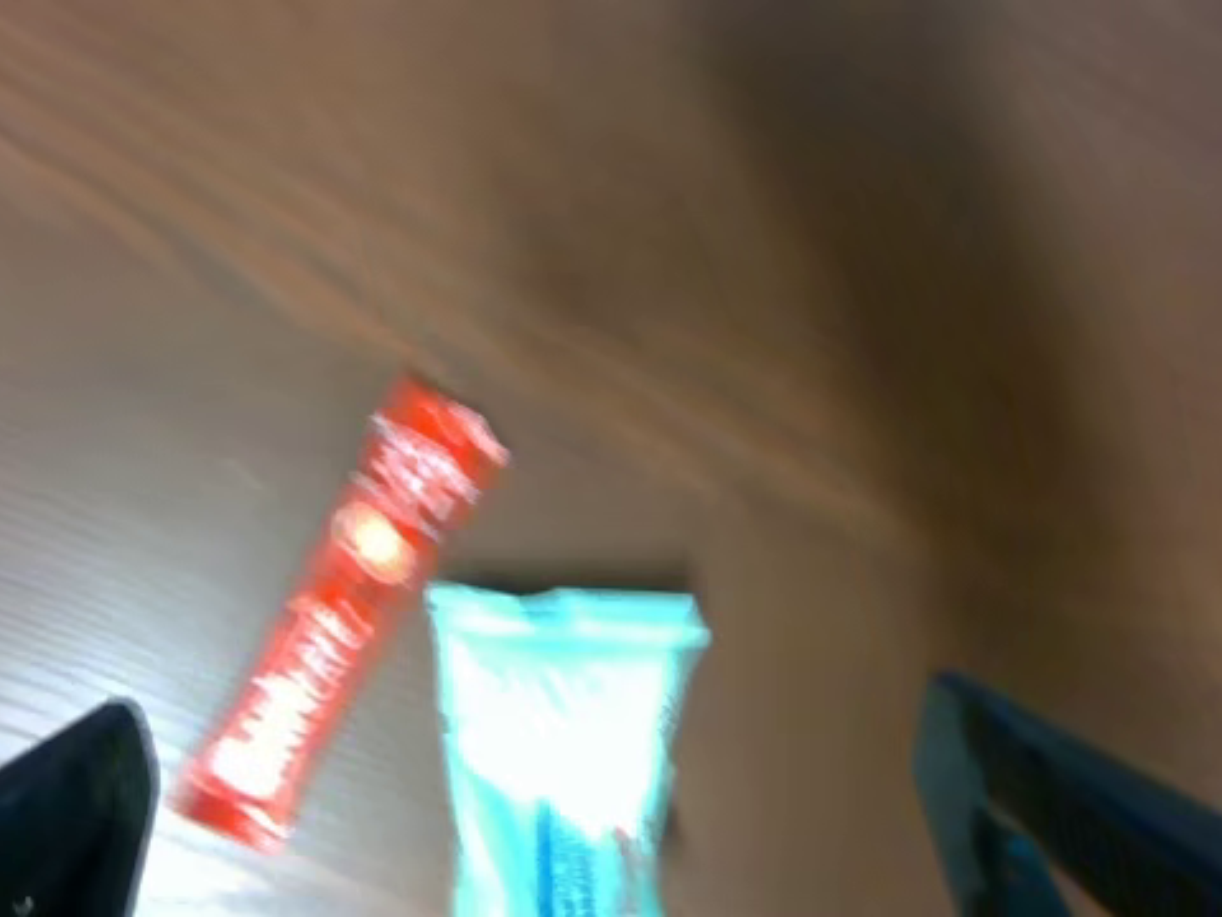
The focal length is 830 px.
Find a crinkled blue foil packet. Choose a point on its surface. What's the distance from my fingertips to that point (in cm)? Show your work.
Where the fingertips would meet: pixel (510, 758), depth ≈ 9.5 cm
Crinkled blue foil packet: pixel (566, 661), depth ≈ 29.0 cm
Ahead = object depth - fingertip depth = 29.0 - 9.5 = 19.5 cm
Right of the fingertips ≈ 1.9 cm
Down from the fingertips ≈ 3.7 cm
Distance = sqrt(ahead^2 + right^2 + down^2) = sqrt(19.5^2 + 1.9^2 + 3.7^2) = 19.9 cm
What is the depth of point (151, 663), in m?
0.27
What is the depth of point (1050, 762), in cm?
7.1
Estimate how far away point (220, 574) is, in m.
0.28
